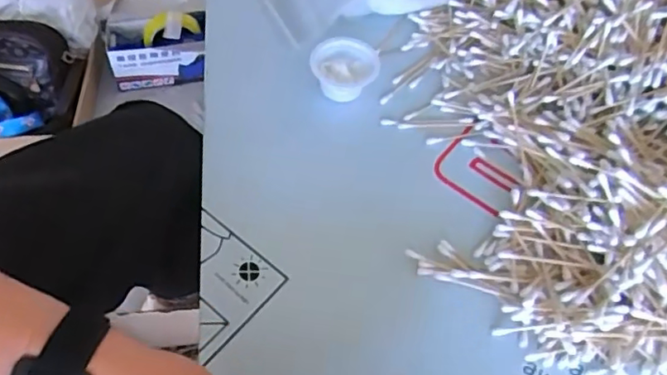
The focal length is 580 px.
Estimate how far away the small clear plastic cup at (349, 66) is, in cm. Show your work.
Opposite edges: (309, 65), (380, 65)
True size ≈ 5.8 cm
Size in pixels = 380 − 309 = 71 px
Distance from the camera = focal length × true size / size in pixels = 580 × 5.8 / 71 = 47.4 cm
